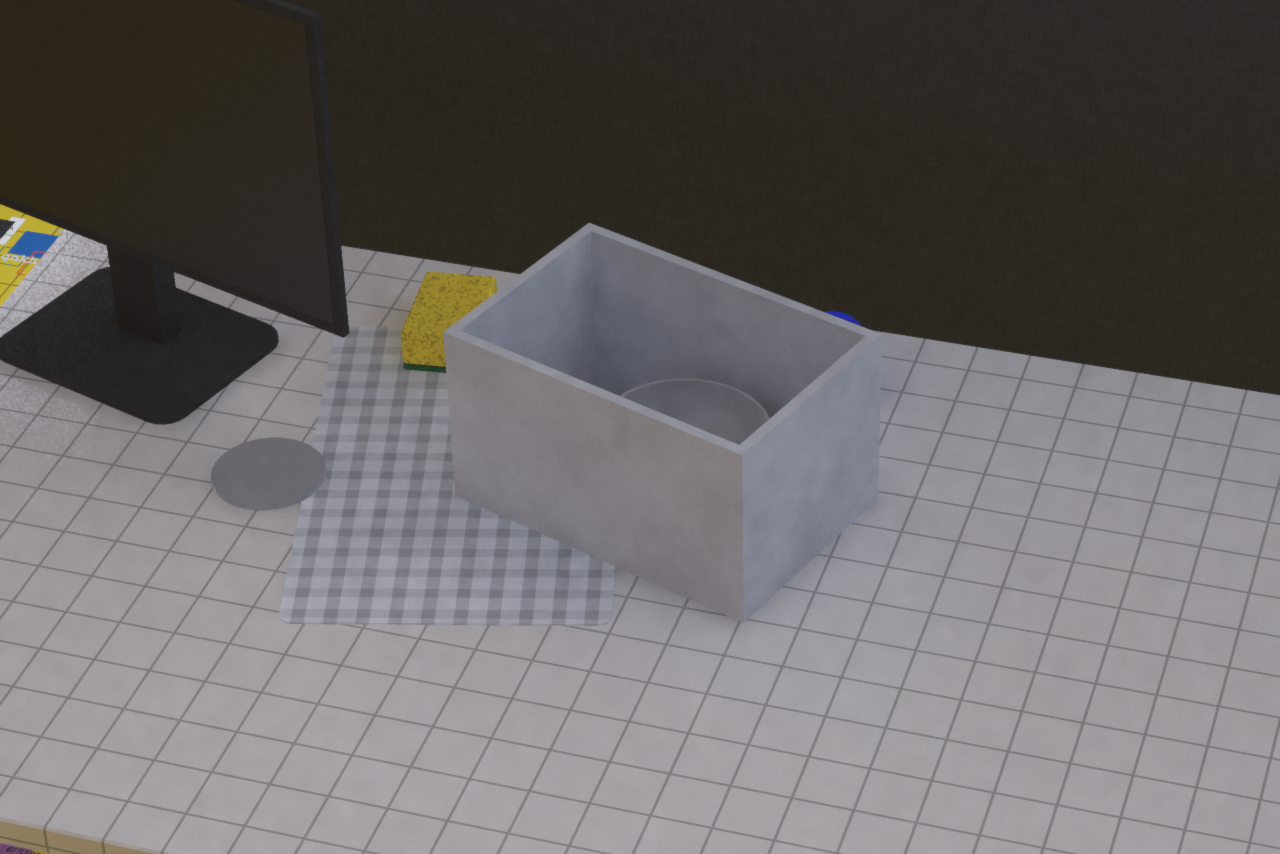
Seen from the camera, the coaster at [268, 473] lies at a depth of 2.85 m.
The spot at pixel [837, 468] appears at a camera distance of 2.72 m.
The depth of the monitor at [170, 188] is 2.87 m.
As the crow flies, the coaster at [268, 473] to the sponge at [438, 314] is 0.23 m.
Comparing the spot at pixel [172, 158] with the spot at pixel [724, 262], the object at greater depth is the spot at pixel [724, 262].
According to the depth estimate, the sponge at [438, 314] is 2.98 m from the camera.
